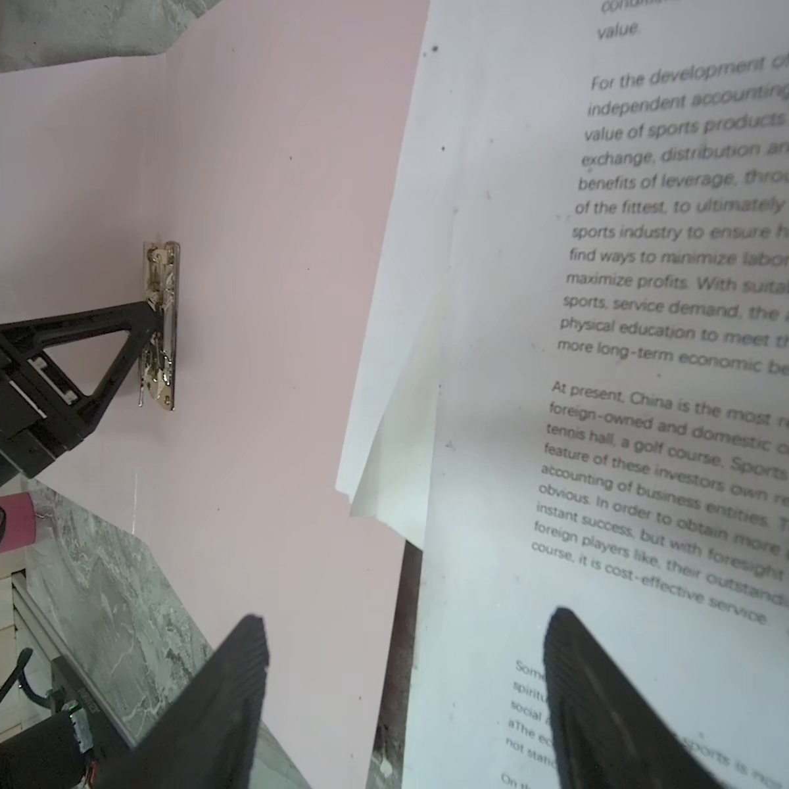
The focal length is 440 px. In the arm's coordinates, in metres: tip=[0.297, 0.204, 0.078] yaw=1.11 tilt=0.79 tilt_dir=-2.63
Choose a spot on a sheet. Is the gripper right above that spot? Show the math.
Sheet: pixel (748, 431)
Where the gripper would land: (515, 544)
Offset right in the picture ≈ 0.058 m
Offset up in the picture ≈ 0.040 m
Picture right, in the arm's axes = (cos(yaw), sin(yaw)) = (cos(1.11), sin(1.11)) = (0.445, 0.896)
Picture up, in the arm's axes = (-sin(yaw), cos(yaw)) = (-0.896, 0.445)
Move = offset right × picture right + offset up × picture up = 0.058 × (0.445, 0.896) + 0.040 × (-0.896, 0.445) = (-0.010, 0.070) m
Goal = tip + move = (0.297, 0.204) + (-0.010, 0.070) = (0.287, 0.274) m
Distance to move = √((-0.010)² + 0.070²) = 0.071 m
Lined up (within 0.02 m)? 0.071 ≥ 0.02, so no
